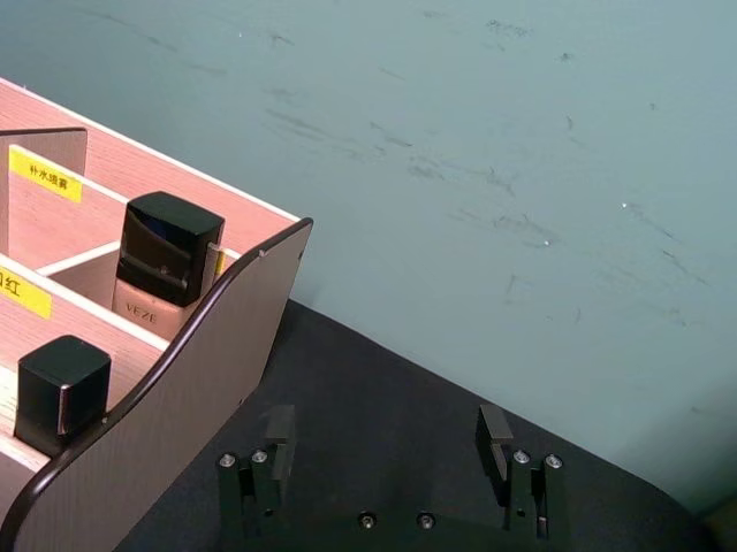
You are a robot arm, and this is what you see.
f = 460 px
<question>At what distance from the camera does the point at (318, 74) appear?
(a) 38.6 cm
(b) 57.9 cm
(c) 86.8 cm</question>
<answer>(a)</answer>
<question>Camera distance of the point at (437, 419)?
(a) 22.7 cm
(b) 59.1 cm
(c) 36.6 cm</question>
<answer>(c)</answer>
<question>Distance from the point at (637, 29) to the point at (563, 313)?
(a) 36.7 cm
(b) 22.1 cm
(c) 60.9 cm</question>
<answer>(b)</answer>
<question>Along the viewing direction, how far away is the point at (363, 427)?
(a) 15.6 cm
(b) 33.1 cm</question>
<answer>(b)</answer>
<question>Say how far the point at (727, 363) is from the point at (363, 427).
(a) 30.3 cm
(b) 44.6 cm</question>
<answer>(a)</answer>
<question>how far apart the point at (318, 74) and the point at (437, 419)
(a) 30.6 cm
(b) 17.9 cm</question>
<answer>(a)</answer>
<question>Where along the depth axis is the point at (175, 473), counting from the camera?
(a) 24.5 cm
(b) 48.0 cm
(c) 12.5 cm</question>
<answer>(a)</answer>
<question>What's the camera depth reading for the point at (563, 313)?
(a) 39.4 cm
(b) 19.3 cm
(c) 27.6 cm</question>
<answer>(a)</answer>
